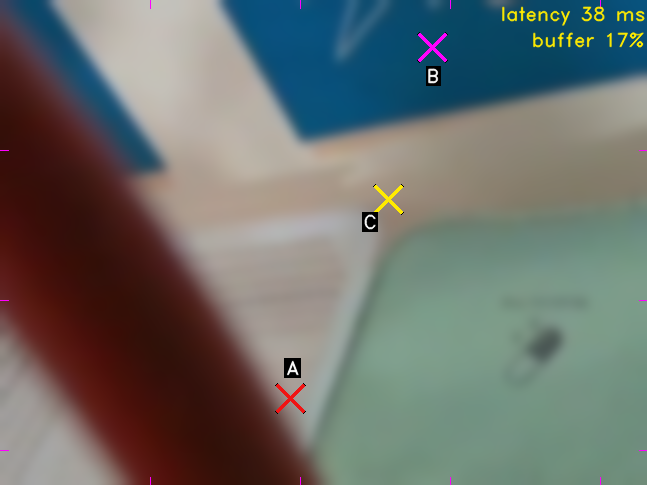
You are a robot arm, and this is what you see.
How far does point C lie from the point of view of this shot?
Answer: ~29.1 inches.
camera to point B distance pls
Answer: ~24.9 inches.
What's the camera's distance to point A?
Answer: ~27.9 inches.
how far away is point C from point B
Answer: ~5.6 inches.
